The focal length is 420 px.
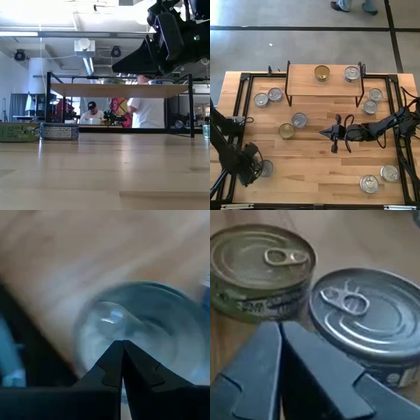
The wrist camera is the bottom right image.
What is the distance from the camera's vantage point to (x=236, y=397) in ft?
0.22

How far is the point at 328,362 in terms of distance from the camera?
8.3cm

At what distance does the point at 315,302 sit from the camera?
0.28 metres

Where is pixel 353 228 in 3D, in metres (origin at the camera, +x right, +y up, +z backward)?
(0.036, 0.086, -0.426)

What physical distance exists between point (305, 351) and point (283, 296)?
0.21 metres

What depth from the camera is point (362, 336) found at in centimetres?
26.7

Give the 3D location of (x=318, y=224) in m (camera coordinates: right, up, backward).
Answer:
(0.002, 0.090, -0.423)

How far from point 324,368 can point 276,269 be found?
0.745ft

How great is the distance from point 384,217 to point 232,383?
1.341 ft

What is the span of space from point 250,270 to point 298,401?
0.721 feet

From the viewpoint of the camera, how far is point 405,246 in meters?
0.41

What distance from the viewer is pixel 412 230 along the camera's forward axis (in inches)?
17.35

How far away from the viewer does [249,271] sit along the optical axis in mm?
296

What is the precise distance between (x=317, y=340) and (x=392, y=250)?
323 mm

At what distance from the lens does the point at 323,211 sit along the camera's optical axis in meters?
0.44

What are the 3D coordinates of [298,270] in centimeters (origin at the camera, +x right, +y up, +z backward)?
(-1.3, 3.2, -30.5)

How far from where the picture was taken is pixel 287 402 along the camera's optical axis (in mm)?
96
